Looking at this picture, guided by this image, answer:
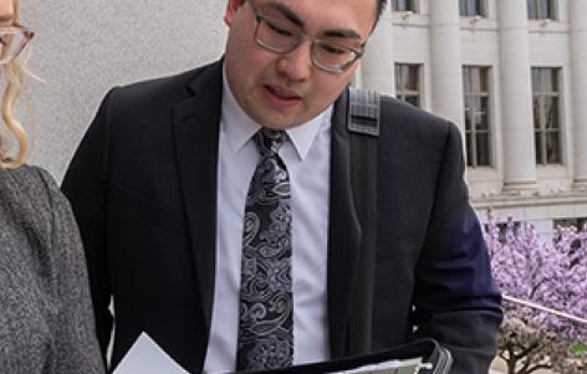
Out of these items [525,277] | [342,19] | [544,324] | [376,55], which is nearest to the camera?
[342,19]

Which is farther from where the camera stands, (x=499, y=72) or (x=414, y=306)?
(x=499, y=72)

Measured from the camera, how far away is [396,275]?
2048 mm

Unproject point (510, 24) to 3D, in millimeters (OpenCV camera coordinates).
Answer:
(6926, -5205, 33283)

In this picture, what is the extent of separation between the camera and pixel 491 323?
205 cm

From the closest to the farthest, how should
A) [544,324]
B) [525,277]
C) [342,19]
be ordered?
[342,19], [544,324], [525,277]

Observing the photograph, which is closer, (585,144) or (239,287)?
(239,287)

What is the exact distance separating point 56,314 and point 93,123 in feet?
2.20

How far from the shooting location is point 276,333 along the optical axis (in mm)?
1990

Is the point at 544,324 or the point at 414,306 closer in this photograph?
the point at 414,306

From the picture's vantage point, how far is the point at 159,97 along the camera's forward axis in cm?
217

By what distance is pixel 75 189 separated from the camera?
214 cm

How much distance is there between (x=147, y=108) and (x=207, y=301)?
43 centimetres

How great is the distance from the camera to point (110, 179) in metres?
2.11

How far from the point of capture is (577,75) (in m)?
34.1

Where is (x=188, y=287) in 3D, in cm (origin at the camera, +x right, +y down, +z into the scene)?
(-20, 19, 202)

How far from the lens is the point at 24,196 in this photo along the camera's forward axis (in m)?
1.68

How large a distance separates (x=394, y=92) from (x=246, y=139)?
95.9 feet

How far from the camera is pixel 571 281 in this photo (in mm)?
15881

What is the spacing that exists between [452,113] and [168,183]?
98.9ft

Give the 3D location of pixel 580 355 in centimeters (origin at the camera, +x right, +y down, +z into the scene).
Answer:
(358, 211, 1287)

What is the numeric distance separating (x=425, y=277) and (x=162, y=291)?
52cm

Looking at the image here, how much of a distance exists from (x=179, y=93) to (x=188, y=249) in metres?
0.35
